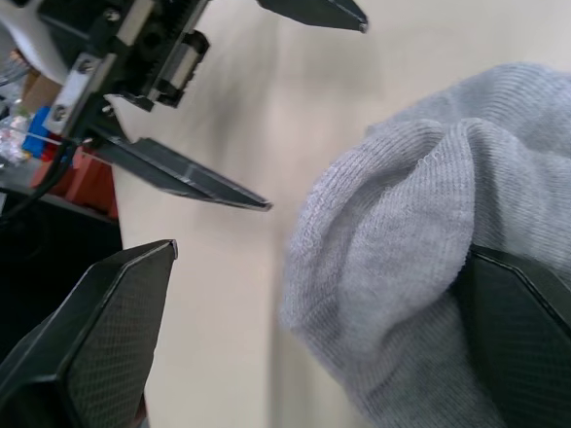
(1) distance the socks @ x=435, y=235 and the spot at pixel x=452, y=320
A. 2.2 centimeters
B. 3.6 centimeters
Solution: A. 2.2 centimeters
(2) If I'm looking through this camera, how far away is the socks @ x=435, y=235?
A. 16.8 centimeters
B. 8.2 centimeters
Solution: B. 8.2 centimeters
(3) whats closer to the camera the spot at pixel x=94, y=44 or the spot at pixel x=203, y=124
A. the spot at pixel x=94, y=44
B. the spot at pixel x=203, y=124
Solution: A. the spot at pixel x=94, y=44
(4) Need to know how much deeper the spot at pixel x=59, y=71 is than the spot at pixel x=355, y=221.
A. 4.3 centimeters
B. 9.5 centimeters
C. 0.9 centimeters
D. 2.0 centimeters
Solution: A. 4.3 centimeters
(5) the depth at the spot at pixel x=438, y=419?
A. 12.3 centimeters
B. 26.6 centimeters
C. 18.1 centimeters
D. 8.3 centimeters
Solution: D. 8.3 centimeters
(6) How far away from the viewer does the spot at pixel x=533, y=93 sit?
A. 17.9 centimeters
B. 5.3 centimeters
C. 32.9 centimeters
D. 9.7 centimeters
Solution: D. 9.7 centimeters
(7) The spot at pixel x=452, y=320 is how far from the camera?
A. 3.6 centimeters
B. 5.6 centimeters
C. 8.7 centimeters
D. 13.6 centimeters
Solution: C. 8.7 centimeters
